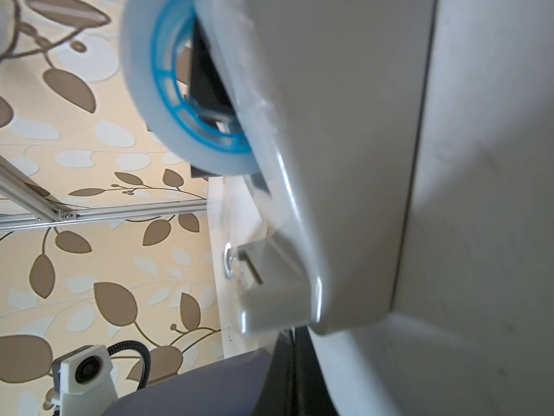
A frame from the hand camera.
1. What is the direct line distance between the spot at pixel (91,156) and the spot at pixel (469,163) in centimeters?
67.3 centimeters.
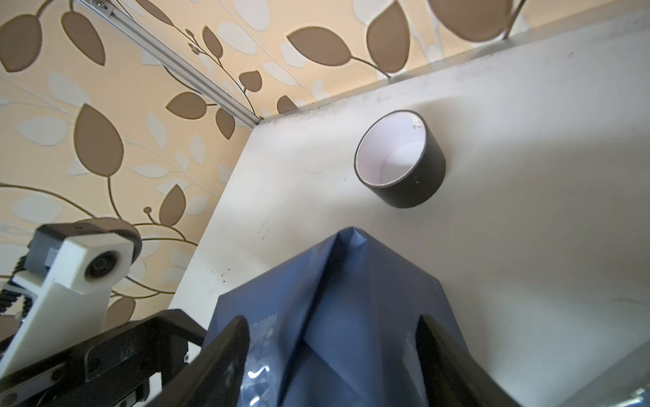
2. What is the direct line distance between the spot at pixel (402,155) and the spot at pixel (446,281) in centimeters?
14.1 centimeters.
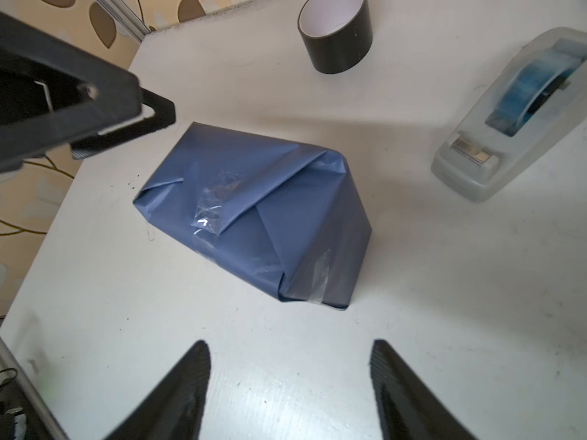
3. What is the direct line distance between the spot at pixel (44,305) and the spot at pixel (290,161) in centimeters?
57.9 centimeters.
